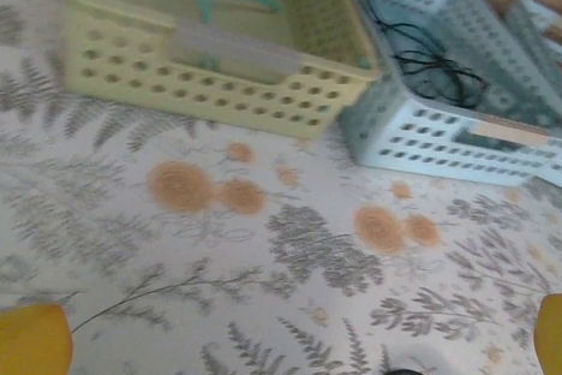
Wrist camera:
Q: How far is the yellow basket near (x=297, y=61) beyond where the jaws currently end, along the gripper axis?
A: 220 mm
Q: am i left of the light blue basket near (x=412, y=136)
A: yes
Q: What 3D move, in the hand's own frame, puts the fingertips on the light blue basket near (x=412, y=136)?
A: right by 89 mm, then down by 73 mm, then forward by 257 mm
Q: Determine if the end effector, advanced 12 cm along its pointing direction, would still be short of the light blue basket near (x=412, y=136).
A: yes
